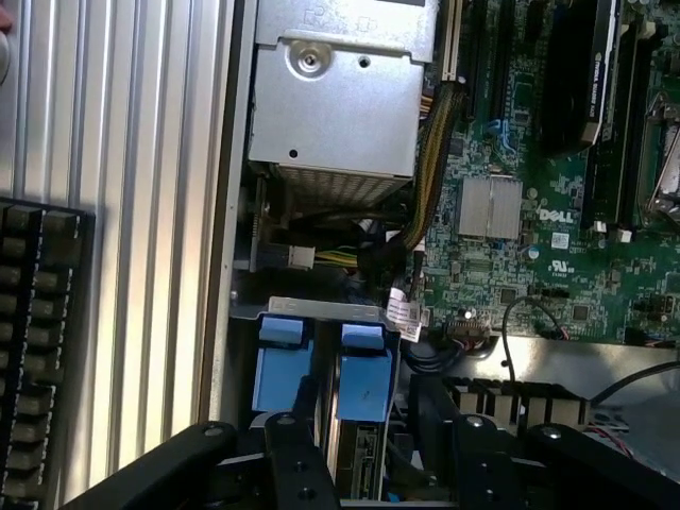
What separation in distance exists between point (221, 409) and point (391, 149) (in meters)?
0.12

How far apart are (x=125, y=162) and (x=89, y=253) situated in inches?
2.95

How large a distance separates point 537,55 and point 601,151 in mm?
86

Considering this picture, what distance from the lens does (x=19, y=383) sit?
0.29 m

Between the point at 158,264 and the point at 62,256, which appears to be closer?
the point at 62,256

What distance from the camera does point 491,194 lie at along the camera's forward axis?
0.992 ft

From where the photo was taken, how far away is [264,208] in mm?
184

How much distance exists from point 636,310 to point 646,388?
65 millimetres

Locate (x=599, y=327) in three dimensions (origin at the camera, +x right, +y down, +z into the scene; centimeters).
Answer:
(20.1, 5.2, 32.0)

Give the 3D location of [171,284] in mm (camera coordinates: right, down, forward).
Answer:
(-132, 19, 327)

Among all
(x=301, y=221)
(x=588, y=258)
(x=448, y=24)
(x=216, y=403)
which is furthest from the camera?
(x=588, y=258)

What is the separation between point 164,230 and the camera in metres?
0.33

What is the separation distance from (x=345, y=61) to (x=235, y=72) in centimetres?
4.1

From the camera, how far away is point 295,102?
0.16 m

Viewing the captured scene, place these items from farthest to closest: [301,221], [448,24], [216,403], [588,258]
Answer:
[588,258]
[448,24]
[301,221]
[216,403]

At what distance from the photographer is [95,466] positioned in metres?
0.33

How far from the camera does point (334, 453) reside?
0.18 metres

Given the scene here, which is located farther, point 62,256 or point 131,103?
point 131,103

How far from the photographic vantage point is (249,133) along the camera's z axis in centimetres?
15.7

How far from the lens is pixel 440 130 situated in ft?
0.73

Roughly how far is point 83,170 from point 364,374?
279 mm

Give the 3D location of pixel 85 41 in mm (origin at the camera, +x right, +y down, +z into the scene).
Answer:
(-193, -165, 314)

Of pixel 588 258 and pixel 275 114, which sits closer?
pixel 275 114
